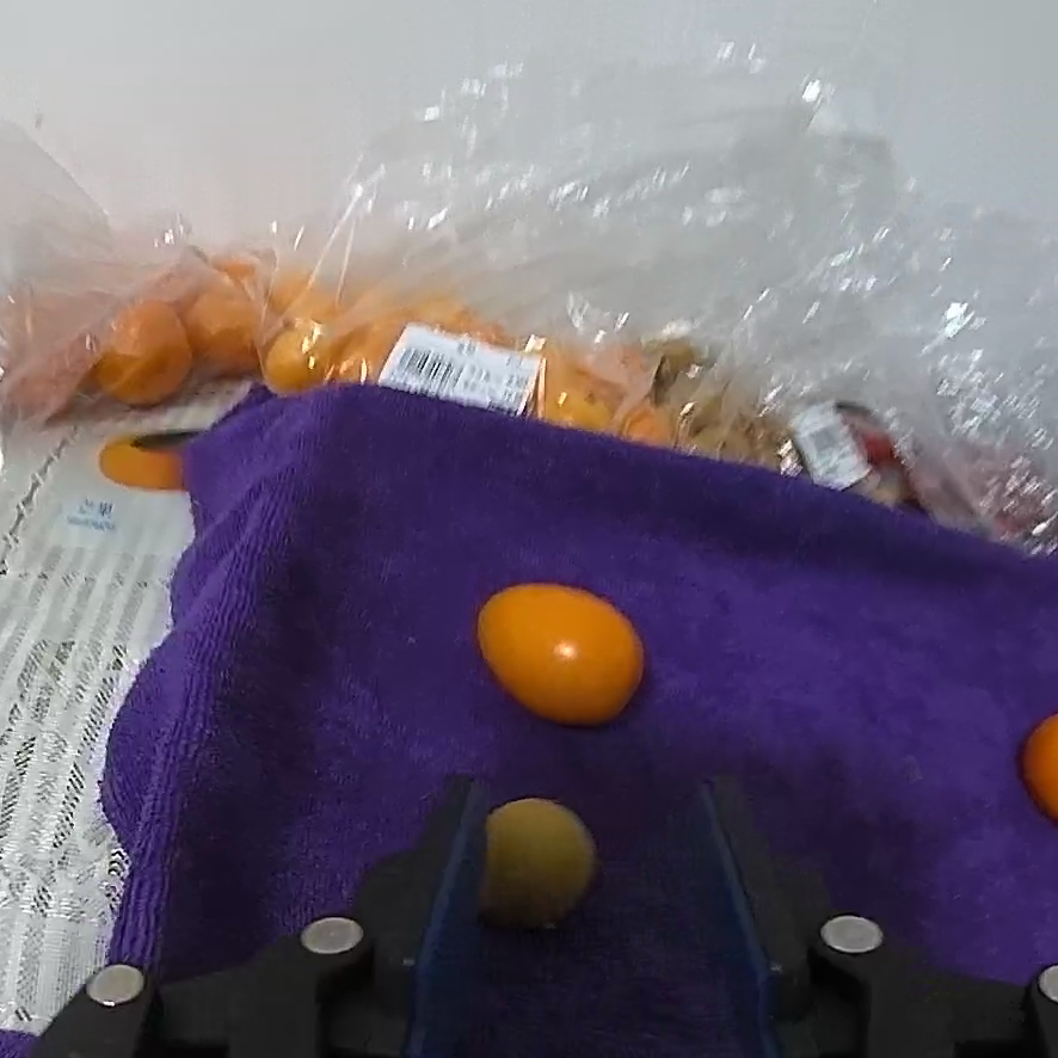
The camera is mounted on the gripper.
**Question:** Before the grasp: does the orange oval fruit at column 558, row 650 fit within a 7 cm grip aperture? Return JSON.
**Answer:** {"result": true}

